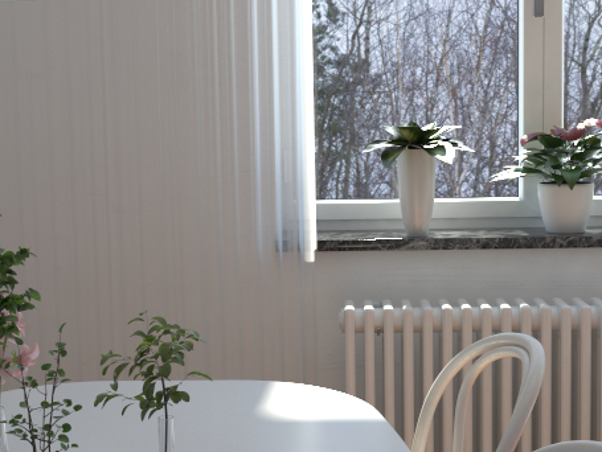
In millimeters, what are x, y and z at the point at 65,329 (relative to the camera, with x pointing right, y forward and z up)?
(-635, 3147, -280)

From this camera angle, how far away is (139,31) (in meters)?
3.06

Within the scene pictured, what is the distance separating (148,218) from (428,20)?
0.99m

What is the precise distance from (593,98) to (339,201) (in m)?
0.78

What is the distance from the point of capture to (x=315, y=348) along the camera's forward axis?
3131 millimetres

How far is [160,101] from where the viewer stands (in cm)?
308

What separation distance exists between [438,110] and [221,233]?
0.76 m

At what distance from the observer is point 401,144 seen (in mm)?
3174

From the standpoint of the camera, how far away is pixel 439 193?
3.42 metres

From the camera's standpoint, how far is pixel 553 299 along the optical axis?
308cm

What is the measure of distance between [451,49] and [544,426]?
3.61 ft

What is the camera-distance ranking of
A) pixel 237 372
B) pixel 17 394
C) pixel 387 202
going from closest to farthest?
1. pixel 17 394
2. pixel 237 372
3. pixel 387 202

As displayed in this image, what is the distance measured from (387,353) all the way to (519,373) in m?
0.35

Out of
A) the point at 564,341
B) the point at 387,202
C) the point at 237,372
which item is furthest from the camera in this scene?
the point at 387,202

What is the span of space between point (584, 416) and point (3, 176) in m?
1.64

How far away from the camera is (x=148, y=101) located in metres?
3.09

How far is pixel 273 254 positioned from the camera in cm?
314

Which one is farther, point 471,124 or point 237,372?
point 471,124

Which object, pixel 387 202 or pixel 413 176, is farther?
pixel 387 202

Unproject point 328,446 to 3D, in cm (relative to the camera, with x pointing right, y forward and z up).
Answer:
(4, 178, -33)

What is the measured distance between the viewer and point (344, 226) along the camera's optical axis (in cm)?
341

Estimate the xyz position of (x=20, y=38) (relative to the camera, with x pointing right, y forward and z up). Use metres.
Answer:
(-0.74, 3.08, 0.49)

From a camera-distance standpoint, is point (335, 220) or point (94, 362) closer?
point (94, 362)
